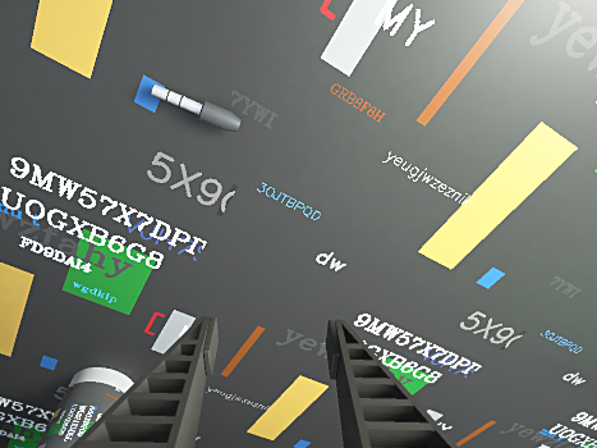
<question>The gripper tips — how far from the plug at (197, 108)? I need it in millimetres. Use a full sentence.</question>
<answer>The distance separating the plug at (197, 108) from the fingertips is 137 millimetres.</answer>
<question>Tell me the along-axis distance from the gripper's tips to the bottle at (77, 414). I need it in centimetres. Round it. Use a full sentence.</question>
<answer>The forward offset of the bottle at (77, 414) from the gripper's fingertips along the gripper's pointing direction is 9 centimetres.</answer>
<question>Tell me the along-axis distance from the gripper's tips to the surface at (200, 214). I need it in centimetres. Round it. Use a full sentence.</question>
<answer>Along the tool axis, the surface at (200, 214) sits beyond the tool tip by 13 centimetres.</answer>
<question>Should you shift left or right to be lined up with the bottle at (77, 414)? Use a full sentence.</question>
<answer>In this image, the bottle at (77, 414) sits on the gripper's left.</answer>
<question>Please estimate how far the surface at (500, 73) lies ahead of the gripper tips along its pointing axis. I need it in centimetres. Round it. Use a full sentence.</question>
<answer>Along where the gripper points, the separation between its tips and the surface at (500, 73) is 13 centimetres.</answer>
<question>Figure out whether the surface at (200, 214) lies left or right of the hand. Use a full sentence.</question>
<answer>To grasp the surface at (200, 214), the jaws have to slide left.</answer>
